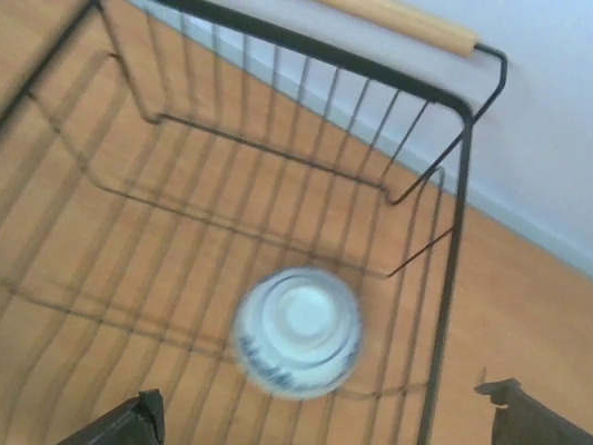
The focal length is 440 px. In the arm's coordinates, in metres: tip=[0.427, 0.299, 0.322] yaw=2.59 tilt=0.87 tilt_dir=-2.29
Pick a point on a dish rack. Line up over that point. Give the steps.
Dish rack: pixel (167, 161)
Going straight down, the gripper lands at: (255, 440)
Error right in the image ≈ -0.108 m
Error up in the image ≈ 0.265 m
Image right, in the arm's axes = (cos(yaw), sin(yaw)) = (cos(2.59), sin(2.59)) = (-0.852, 0.524)
Image up, in the arm's axes = (-sin(yaw), cos(yaw)) = (-0.524, -0.852)
Move = error right * image right + error up * image up = -0.108 * (-0.852, 0.524) + 0.265 * (-0.524, -0.852) = (-0.047, -0.282) m
Goal = tip + move = (0.427, 0.299) + (-0.047, -0.282) = (0.380, 0.017) m
Length of the move = sqrt((-0.047)^2 + (-0.282)^2) = 0.286 m
Lined up before the move (within 0.02 m)? 0.286 >= 0.02, so no
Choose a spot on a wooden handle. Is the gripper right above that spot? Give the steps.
Wooden handle: pixel (434, 30)
Going straight down, the gripper lands at: (255, 440)
Error right in the image ≈ 0.101 m
Error up in the image ≈ 0.276 m
Image right, in the arm's axes = (cos(yaw), sin(yaw)) = (cos(2.59), sin(2.59)) = (-0.852, 0.524)
Image up, in the arm's axes = (-sin(yaw), cos(yaw)) = (-0.524, -0.852)
Move = error right * image right + error up * image up = 0.101 * (-0.852, 0.524) + 0.276 * (-0.524, -0.852) = (-0.231, -0.182) m
Goal = tip + move = (0.427, 0.299) + (-0.231, -0.182) = (0.196, 0.117) m
Length of the move = sqrt((-0.231)^2 + (-0.182)^2) = 0.294 m
Lined up (within 0.02 m)? 0.294 >= 0.02, so no
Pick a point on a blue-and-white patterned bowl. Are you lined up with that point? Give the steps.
Blue-and-white patterned bowl: pixel (298, 322)
Going straight down, the gripper lands at: (255, 440)
Error right in the image ≈ 0.025 m
Error up in the image ≈ 0.087 m
Image right, in the arm's axes = (cos(yaw), sin(yaw)) = (cos(2.59), sin(2.59)) = (-0.852, 0.524)
Image up, in the arm's axes = (-sin(yaw), cos(yaw)) = (-0.524, -0.852)
Move = error right * image right + error up * image up = 0.025 * (-0.852, 0.524) + 0.087 * (-0.524, -0.852) = (-0.067, -0.061) m
Goal = tip + move = (0.427, 0.299) + (-0.067, -0.061) = (0.360, 0.238) m
Length of the move = sqrt((-0.067)^2 + (-0.061)^2) = 0.091 m
Lined up (within 0.02 m)? 0.091 >= 0.02, so no
